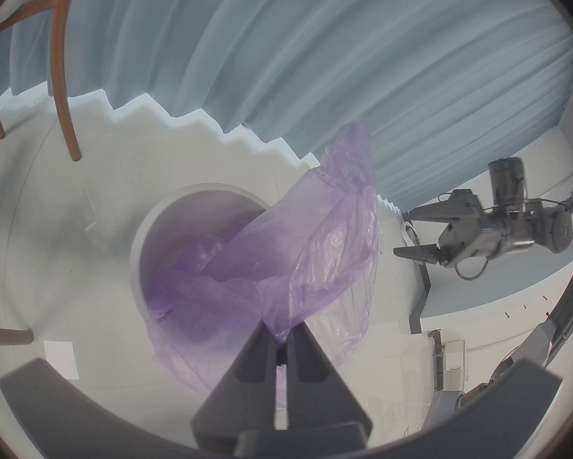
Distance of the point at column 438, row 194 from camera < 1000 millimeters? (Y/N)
N
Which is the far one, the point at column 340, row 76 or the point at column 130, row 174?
point at column 340, row 76
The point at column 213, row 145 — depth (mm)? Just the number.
549
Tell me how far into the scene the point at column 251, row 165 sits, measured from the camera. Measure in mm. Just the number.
641
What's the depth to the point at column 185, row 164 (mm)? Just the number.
458
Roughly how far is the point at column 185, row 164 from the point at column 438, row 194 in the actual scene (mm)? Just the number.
2526
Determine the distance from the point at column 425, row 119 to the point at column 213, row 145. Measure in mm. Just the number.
1044
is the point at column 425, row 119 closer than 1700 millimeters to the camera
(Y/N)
Y
